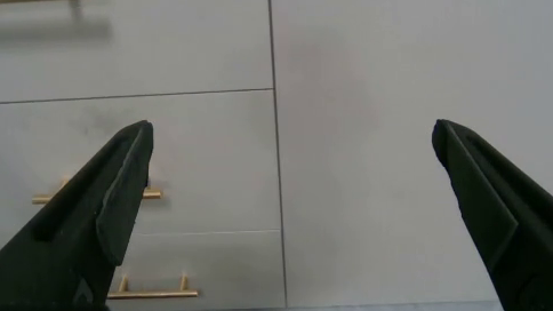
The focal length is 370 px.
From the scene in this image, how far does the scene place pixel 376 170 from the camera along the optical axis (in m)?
0.451

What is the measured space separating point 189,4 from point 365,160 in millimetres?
259

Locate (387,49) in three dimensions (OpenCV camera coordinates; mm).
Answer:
(100, -95, 333)

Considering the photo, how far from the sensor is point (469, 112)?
39.3 cm

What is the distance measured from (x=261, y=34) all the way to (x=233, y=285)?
0.464 m

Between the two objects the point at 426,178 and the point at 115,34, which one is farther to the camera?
the point at 426,178

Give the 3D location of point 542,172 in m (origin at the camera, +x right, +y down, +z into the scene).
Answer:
(0.332, 0.020, 0.471)

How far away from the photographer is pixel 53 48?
31.0cm

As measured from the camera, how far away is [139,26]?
303mm

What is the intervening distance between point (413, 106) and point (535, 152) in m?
0.183

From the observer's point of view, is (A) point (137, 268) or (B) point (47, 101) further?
(A) point (137, 268)

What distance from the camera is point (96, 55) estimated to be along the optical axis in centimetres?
31.8

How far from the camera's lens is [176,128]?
1.260 ft

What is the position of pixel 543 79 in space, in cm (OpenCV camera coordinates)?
(26.4, -7.5, 36.8)

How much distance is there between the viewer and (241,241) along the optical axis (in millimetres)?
544

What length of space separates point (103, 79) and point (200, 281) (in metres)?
0.404

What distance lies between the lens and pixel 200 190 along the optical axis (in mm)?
456

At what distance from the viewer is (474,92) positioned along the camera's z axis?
0.374 metres

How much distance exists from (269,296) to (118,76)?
50.1cm

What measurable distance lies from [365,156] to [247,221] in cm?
18.4

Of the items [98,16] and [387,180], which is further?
[387,180]
